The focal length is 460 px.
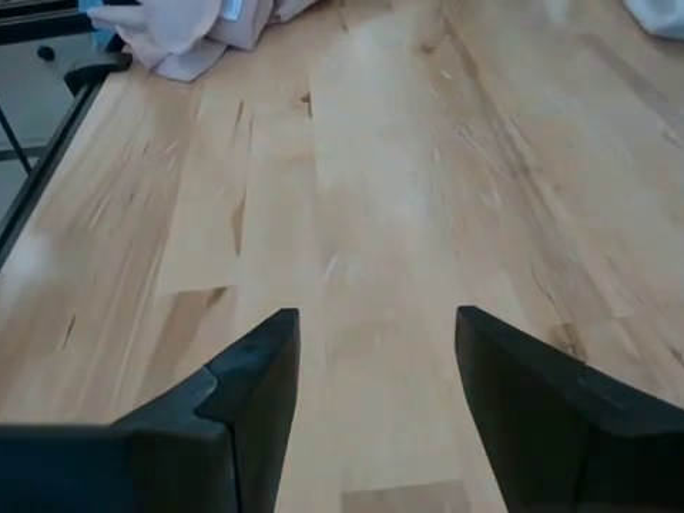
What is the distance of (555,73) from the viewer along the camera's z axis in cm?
33.9

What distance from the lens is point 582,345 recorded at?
0.192m

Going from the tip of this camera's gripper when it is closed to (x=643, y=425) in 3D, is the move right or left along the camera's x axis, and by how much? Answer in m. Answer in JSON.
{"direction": "right", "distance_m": 0.028}

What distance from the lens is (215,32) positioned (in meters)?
0.408

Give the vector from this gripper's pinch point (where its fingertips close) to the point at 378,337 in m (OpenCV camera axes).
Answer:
(0.006, 0.017, 0.096)

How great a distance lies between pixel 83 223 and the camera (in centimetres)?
28.0

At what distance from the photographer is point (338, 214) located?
262 mm

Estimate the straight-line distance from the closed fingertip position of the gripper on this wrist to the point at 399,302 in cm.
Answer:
10.9

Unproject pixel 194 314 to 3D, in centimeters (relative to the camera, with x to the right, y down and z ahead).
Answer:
(-7.2, 2.8, 22.3)

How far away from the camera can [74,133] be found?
0.358 m

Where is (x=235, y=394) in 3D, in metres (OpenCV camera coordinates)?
(-0.015, 0.019, 0.064)

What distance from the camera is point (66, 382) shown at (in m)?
0.204

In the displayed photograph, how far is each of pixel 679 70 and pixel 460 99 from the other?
0.505ft

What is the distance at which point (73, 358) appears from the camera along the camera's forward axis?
0.212m

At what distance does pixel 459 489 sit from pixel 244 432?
127 millimetres

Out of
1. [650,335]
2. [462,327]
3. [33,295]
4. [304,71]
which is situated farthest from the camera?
[304,71]

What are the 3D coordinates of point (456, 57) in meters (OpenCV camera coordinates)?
(0.092, -0.160, 0.372)

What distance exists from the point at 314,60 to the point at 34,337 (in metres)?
0.298

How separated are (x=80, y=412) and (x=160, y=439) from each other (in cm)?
18.9

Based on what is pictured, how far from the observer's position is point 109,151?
0.333 meters

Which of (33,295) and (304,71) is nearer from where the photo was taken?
(33,295)

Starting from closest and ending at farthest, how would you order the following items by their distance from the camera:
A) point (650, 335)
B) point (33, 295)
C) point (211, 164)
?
point (650, 335) < point (33, 295) < point (211, 164)

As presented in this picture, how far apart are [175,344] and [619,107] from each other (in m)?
0.306

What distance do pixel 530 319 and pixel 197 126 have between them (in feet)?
0.882

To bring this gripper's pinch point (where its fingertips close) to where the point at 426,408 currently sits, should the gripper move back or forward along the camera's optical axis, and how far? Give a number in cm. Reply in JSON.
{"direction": "forward", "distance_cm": 7.2}

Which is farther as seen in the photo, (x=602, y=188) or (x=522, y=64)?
(x=522, y=64)

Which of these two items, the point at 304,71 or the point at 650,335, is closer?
the point at 650,335
